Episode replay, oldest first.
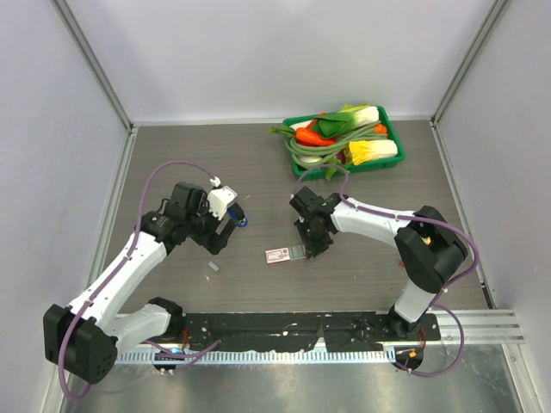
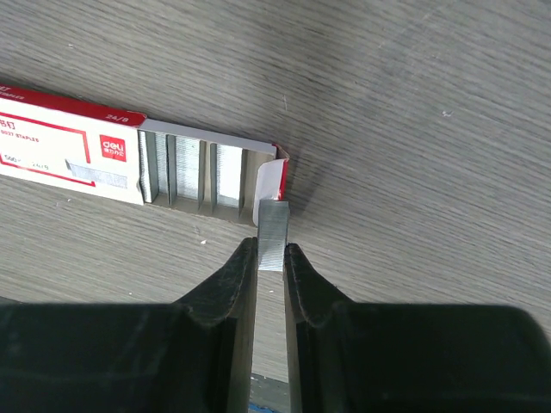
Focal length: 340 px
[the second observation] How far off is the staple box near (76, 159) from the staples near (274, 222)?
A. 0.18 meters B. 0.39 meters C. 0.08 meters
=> C
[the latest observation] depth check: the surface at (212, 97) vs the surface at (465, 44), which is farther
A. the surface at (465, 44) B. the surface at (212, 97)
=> B
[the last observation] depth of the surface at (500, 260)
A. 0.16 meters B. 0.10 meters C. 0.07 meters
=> A
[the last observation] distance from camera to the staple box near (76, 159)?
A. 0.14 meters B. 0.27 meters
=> A
